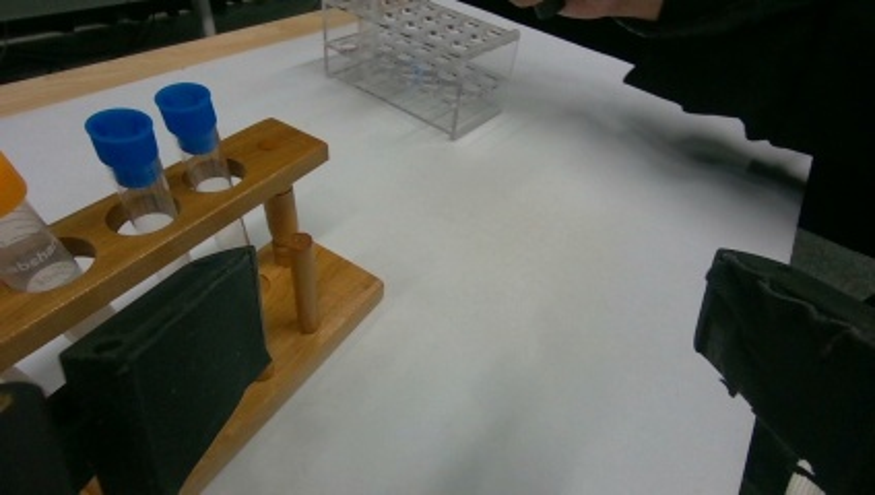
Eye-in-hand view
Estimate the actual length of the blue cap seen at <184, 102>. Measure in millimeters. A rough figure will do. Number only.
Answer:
23
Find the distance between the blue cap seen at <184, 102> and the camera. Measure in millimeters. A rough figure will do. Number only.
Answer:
145
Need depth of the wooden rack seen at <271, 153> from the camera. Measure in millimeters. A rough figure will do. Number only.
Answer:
187
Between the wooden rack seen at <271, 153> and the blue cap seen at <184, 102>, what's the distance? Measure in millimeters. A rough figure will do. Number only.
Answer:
45
